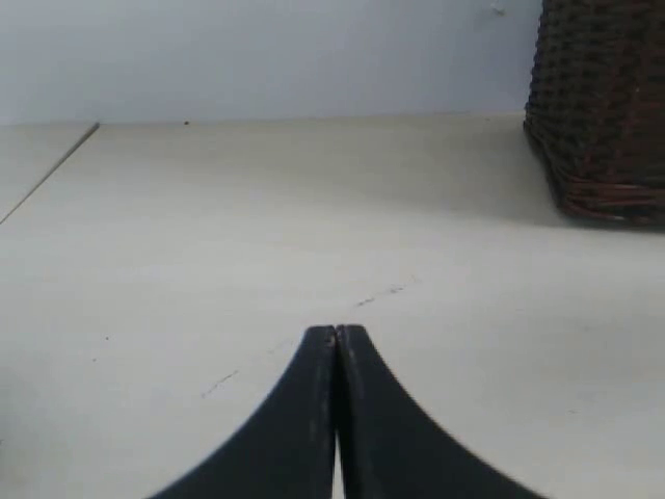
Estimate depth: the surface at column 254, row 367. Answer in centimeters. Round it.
I'd say 34 cm.
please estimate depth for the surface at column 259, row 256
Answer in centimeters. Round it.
About 44 cm from the camera.
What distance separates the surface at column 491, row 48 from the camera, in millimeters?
The depth is 615 mm.
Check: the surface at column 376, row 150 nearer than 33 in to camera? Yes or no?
yes
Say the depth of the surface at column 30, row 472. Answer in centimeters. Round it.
It's roughly 29 cm from the lens.
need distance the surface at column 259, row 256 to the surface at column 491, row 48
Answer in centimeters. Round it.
Close to 39 cm.
